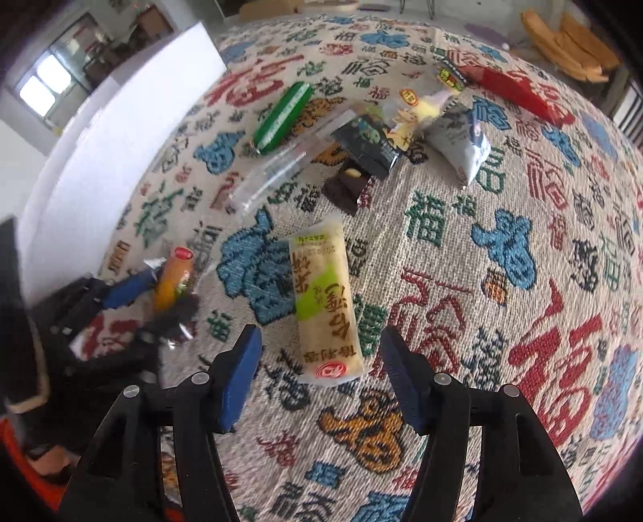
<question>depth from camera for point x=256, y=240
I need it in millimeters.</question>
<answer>169</answer>
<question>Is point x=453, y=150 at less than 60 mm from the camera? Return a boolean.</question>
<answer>False</answer>
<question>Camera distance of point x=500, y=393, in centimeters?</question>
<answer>6.1</answer>
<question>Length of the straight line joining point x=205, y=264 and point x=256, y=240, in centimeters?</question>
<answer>4.4</answer>
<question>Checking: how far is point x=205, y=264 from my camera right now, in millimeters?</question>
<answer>172</answer>
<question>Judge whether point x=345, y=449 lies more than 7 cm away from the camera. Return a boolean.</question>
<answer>True</answer>
